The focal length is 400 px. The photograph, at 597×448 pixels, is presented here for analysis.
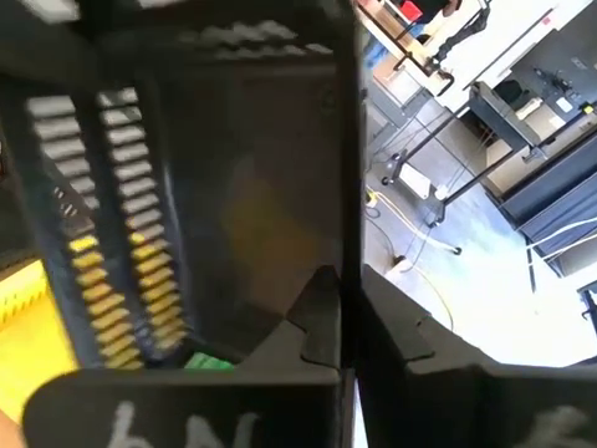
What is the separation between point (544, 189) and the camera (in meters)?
4.45

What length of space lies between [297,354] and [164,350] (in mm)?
108

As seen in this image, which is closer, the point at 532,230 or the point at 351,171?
the point at 351,171

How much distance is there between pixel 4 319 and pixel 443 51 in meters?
3.14

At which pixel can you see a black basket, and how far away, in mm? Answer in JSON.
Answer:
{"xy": [194, 162], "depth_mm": 136}

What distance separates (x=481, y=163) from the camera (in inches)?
186.68

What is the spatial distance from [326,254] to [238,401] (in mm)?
97

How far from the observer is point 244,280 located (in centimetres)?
14.7

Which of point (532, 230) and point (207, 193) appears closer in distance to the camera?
point (207, 193)

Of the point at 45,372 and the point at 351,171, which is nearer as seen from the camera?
the point at 351,171

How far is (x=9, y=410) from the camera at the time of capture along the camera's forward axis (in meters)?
0.26

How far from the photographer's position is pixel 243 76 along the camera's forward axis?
0.366 ft

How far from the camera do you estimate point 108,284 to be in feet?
0.44

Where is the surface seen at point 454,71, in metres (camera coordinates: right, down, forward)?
(1.131, -1.106, 2.892)

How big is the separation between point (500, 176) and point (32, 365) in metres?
5.22

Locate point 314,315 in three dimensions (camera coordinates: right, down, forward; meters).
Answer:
(0.003, 0.017, 0.076)

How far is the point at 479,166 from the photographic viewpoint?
182.52 inches

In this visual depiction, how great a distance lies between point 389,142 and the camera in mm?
3096
